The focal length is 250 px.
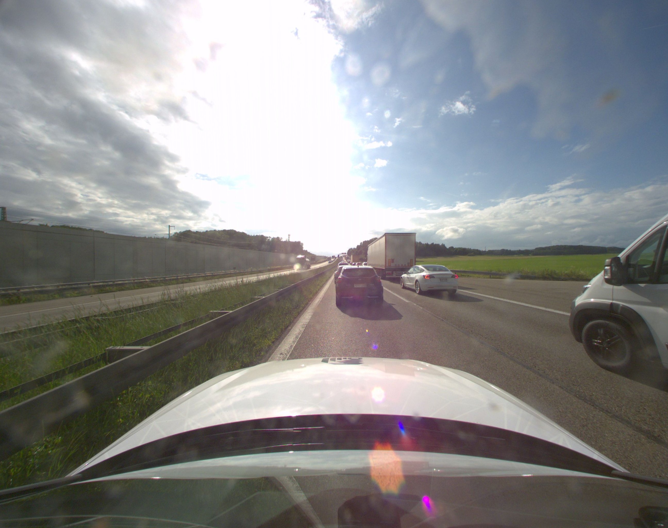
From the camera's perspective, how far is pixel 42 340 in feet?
11.0

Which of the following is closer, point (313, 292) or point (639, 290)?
point (639, 290)

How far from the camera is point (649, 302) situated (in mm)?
2991

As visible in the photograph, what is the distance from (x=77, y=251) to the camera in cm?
2362

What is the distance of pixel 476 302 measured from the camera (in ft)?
30.6

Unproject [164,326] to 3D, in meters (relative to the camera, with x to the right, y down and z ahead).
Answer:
(-2.62, 0.94, 3.76)

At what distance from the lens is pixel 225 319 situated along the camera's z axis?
4101mm

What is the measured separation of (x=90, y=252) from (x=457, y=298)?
108ft

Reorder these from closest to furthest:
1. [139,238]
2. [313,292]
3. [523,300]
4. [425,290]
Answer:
1. [523,300]
2. [425,290]
3. [313,292]
4. [139,238]

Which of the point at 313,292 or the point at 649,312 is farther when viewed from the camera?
the point at 313,292

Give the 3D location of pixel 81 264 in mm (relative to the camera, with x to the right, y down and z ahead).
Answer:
(-24463, 148, 23720)

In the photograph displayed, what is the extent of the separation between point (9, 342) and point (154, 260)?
119ft

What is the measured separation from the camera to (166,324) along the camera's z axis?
3586mm

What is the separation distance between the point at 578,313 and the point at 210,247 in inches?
2037

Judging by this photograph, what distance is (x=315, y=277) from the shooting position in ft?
60.6

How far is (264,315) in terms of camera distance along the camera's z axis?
19.3 feet

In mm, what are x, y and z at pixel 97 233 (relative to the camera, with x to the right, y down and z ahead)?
(-24597, -2890, 25450)

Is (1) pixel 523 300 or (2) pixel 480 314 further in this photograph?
(1) pixel 523 300

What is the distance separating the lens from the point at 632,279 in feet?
10.5

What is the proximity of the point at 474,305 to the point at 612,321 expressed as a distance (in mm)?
5266

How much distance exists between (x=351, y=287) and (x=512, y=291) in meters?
9.13

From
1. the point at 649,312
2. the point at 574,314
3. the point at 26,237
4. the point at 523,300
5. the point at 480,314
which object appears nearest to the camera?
the point at 649,312

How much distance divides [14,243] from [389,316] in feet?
94.4
